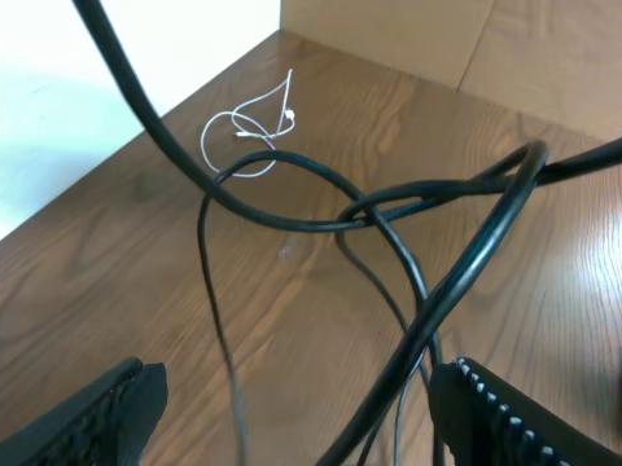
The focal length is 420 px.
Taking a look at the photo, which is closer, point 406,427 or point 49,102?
point 406,427

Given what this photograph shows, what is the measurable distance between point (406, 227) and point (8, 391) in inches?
19.56

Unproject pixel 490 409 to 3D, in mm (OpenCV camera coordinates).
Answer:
(32, 32, 76)

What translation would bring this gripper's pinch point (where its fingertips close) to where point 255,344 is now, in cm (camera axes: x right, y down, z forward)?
(-5.7, 8.8, 36.1)

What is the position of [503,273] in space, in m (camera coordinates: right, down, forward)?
(0.253, 0.054, 0.561)

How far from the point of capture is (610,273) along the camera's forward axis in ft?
1.915

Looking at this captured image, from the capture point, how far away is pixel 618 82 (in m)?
0.719

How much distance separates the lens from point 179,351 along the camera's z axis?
0.441 metres

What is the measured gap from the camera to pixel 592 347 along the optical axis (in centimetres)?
50.6

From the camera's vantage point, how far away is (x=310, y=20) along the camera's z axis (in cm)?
88.7

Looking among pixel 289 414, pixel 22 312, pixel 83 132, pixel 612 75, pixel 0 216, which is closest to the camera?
pixel 289 414

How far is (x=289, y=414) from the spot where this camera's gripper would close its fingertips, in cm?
35.1

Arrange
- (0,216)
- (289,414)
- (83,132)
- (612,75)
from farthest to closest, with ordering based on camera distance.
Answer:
1. (612,75)
2. (83,132)
3. (0,216)
4. (289,414)

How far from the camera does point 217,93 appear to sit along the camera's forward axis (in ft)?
2.450

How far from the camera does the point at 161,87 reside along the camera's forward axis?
2.152 feet

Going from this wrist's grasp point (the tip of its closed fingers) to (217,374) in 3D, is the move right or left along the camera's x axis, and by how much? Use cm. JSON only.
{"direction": "left", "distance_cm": 9.4}

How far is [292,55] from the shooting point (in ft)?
2.840

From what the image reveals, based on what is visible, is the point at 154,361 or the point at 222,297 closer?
the point at 154,361

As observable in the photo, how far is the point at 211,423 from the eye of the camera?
0.400 meters

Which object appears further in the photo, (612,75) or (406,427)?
(612,75)

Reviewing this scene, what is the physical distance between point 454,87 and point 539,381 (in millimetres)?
593

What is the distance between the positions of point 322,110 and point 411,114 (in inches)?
6.55

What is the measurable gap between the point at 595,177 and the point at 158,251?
709 millimetres

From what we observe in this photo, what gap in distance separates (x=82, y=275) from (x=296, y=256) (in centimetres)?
25.5

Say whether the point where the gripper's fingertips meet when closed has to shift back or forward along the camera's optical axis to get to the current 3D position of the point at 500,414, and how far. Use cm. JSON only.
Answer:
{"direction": "back", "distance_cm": 2.2}

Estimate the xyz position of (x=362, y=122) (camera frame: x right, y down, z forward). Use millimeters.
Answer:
(89, -194, 740)

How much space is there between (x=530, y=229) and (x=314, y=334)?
1.212 feet
